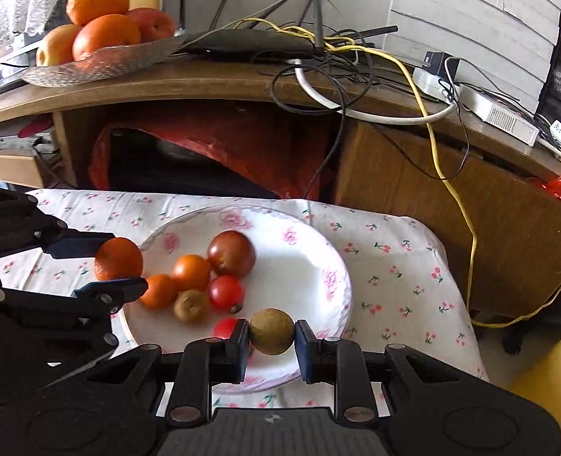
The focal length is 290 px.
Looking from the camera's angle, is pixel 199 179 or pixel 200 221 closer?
pixel 200 221

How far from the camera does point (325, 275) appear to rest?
24.5cm

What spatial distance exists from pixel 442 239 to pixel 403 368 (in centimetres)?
32.0

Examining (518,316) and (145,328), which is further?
(518,316)

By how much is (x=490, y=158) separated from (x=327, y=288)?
253mm

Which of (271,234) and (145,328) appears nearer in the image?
(145,328)

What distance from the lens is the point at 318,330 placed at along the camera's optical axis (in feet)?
0.68

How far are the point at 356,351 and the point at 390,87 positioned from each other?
0.35 m

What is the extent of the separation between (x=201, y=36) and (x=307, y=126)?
23.3 cm

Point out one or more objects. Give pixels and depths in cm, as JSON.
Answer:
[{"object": "brown fruit", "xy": [272, 331], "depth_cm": 12.8}]

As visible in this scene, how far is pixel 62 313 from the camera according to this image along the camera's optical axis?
0.09 meters

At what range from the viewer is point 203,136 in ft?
1.20

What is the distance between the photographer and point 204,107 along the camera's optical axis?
1.325 feet

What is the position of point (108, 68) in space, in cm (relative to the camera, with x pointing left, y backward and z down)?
(18.9, -25.6, -18.4)

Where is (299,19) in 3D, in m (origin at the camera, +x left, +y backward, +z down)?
(-0.035, -0.424, -0.366)

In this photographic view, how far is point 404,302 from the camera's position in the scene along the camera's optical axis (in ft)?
0.82

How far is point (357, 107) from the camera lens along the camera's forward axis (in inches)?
10.50

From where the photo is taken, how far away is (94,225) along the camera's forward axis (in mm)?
281
